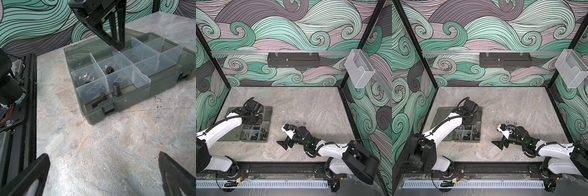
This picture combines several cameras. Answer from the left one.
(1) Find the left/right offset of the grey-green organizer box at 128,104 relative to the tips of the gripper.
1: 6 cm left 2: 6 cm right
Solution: 2
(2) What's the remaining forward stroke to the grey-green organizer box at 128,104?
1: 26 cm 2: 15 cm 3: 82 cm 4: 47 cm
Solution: 2
